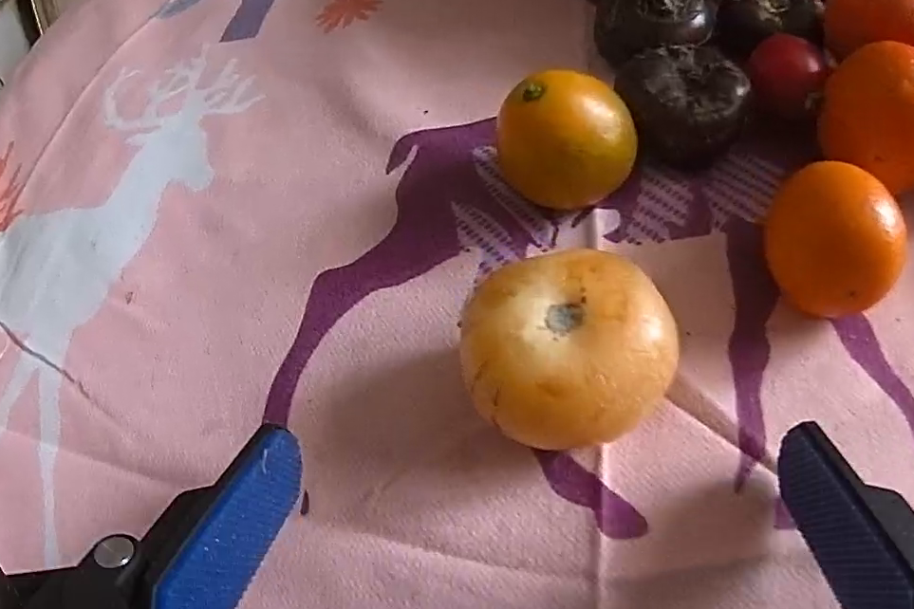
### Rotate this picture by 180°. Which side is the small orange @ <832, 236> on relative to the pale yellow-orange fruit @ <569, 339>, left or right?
Left.

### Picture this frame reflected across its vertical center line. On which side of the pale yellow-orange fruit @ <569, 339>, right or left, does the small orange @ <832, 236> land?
Left.

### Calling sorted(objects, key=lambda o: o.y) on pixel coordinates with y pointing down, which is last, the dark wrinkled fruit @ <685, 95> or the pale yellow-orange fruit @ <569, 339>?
The pale yellow-orange fruit.

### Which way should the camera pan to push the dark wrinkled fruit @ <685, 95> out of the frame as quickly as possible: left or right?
Left.

